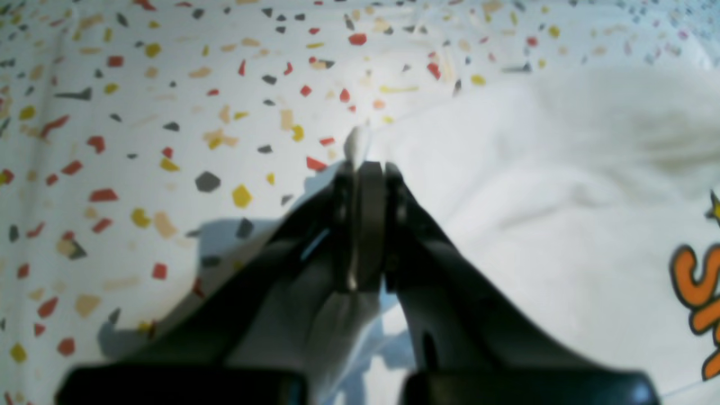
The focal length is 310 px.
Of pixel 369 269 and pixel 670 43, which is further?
pixel 670 43

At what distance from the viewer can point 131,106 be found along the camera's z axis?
0.643ft

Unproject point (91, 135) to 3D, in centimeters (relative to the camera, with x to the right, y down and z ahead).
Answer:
(-17.0, -4.3, 18.7)

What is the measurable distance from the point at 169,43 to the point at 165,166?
3.85 inches

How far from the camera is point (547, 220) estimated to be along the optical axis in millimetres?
192

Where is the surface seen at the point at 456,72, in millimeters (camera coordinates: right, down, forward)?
(67, -99, 226)

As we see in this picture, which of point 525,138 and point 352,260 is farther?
point 525,138

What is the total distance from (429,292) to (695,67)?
1.100ft

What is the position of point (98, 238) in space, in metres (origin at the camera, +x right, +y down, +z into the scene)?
(-0.149, 0.018, 0.168)

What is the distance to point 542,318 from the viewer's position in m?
0.172

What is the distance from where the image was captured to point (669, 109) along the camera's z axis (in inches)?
8.94

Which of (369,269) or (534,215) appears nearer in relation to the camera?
(369,269)

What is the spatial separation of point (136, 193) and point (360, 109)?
14.7 cm

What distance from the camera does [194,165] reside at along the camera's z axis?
0.187m

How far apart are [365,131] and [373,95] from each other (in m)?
0.031

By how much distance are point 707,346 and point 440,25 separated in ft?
0.893

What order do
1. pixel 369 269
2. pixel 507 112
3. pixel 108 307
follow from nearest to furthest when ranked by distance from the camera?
pixel 369 269 < pixel 108 307 < pixel 507 112

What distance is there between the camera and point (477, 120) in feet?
0.701

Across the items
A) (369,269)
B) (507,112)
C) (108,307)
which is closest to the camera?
(369,269)

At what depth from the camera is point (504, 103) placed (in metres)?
0.220

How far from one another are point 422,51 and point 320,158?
0.385 ft

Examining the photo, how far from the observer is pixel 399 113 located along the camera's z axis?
0.211 m

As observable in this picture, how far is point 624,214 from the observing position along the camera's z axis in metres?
0.197
